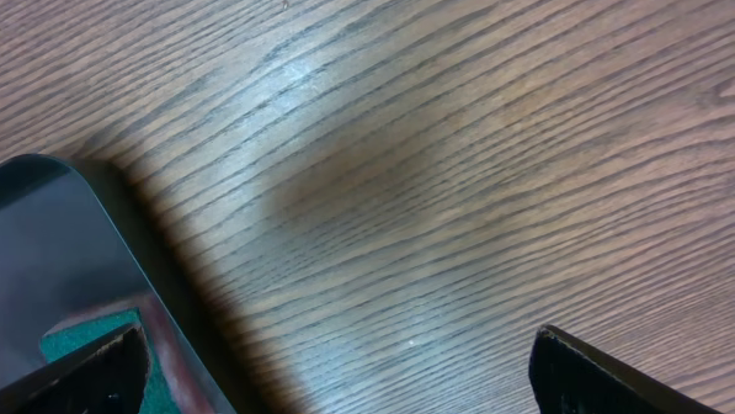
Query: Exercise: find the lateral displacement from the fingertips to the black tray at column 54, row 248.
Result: 156 millimetres left.
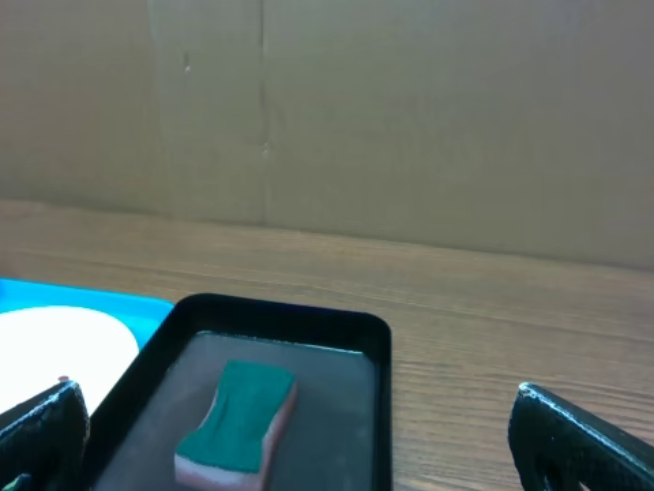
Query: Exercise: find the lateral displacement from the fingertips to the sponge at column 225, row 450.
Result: 43 millimetres left.
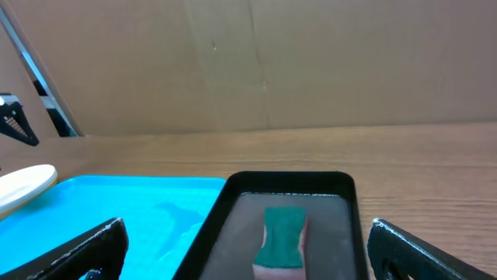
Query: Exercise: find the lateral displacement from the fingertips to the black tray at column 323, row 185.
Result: 113 millimetres right.
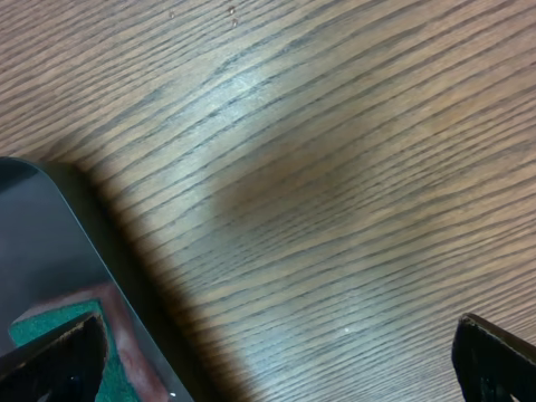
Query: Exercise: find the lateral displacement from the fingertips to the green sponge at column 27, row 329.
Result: 144 millimetres left.
